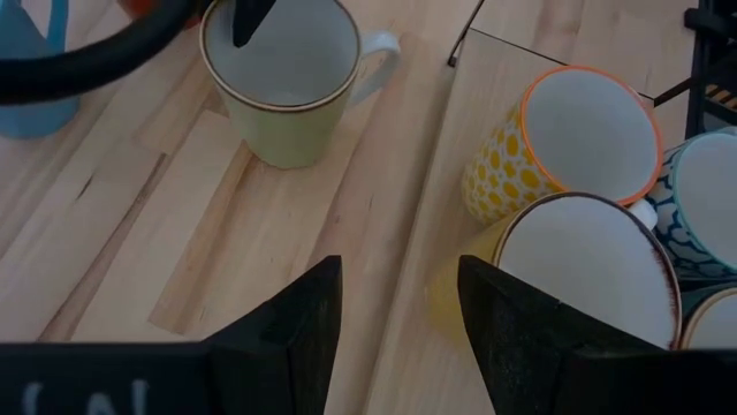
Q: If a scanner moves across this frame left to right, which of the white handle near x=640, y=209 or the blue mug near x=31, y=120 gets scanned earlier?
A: the blue mug
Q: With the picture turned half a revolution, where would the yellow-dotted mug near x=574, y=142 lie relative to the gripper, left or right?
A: left
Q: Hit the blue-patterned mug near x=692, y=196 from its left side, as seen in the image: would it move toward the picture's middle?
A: no
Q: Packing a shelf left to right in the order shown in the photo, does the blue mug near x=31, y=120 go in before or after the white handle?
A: before
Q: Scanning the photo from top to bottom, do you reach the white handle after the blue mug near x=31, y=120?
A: yes
